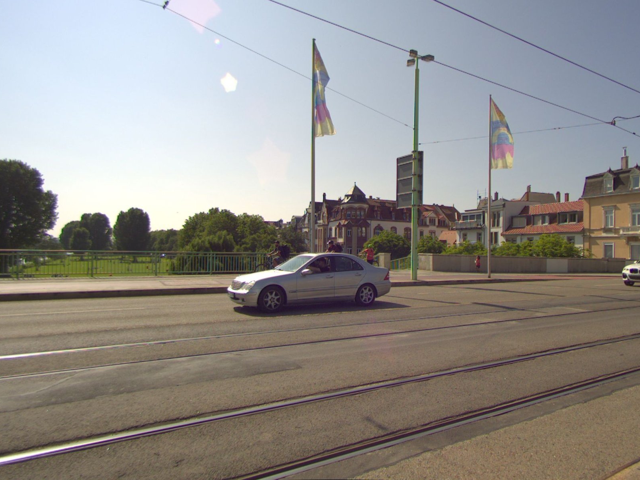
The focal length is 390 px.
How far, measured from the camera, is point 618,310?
366 inches

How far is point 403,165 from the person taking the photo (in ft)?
66.4

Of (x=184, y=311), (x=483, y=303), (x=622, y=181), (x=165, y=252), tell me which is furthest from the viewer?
(x=622, y=181)

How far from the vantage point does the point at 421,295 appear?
12.4 meters

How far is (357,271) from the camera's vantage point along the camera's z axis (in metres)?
10.5

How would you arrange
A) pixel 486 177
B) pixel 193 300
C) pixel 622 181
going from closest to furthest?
pixel 193 300, pixel 486 177, pixel 622 181

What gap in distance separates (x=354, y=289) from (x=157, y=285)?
6.98m

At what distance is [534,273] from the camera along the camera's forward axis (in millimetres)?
24672

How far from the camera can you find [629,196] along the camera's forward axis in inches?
1619

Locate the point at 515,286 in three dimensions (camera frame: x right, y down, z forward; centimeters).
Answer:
(828, 189, 1627)

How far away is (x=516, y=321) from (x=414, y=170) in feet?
40.8

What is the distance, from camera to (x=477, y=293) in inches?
517

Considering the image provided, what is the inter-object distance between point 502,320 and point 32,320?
9.17 m

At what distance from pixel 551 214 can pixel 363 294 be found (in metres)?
51.2

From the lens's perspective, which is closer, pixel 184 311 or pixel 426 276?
pixel 184 311

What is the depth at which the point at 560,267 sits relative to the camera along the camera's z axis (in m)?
30.7

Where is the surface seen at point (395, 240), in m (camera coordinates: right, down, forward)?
(12.59, 0.10, 65.03)

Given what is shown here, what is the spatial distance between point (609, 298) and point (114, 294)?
15.3 m

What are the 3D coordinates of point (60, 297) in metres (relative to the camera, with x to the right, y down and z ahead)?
(-7.40, 1.58, 11.58)

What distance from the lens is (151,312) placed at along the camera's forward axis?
8932mm

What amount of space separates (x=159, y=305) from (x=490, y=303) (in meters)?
8.42

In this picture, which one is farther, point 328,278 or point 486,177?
point 486,177

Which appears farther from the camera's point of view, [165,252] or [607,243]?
[607,243]
